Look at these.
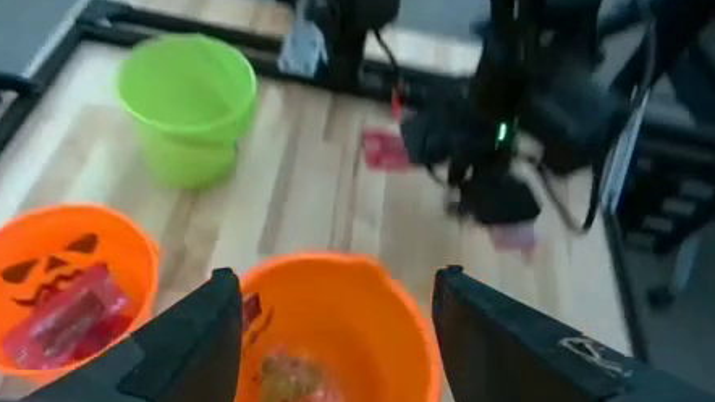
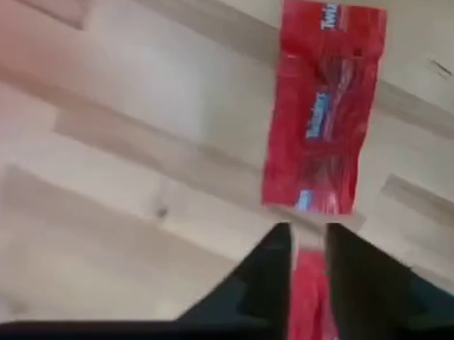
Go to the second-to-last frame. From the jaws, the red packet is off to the left as seen in the photo.
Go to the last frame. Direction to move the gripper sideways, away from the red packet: left.
